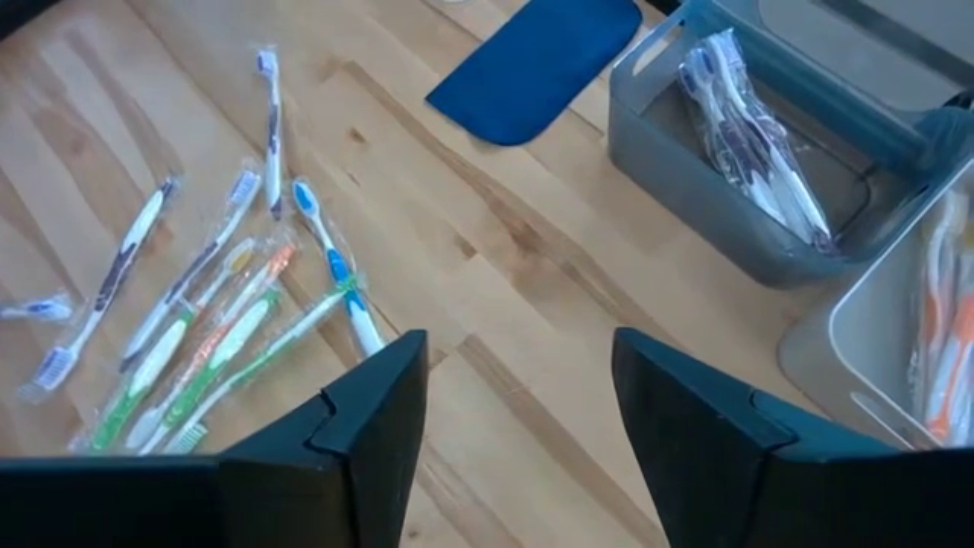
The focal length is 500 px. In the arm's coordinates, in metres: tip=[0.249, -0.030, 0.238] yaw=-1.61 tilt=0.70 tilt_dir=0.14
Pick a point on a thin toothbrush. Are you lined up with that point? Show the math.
Thin toothbrush: at (245, 189)
Where the gripper would land if lowered vertically: (554, 412)
Error right in the image ≈ -0.249 m
Error up in the image ≈ 0.181 m
Image right, in the arm's axes = (cos(yaw), sin(yaw)) = (cos(-1.61), sin(-1.61)) = (-0.039, -0.999)
Image up, in the arm's axes = (-sin(yaw), cos(yaw)) = (0.999, -0.039)
Move = error right × image right + error up × image up = -0.249 × (-0.039, -0.999) + 0.181 × (0.999, -0.039) = (0.191, 0.242) m
Target = tip + move = (0.249, -0.030) + (0.191, 0.242) = (0.440, 0.212) m
Distance to move = √(0.191² + 0.242²) = 0.308 m
Lined up (within 0.02 m)? 0.308 ≥ 0.02, so no
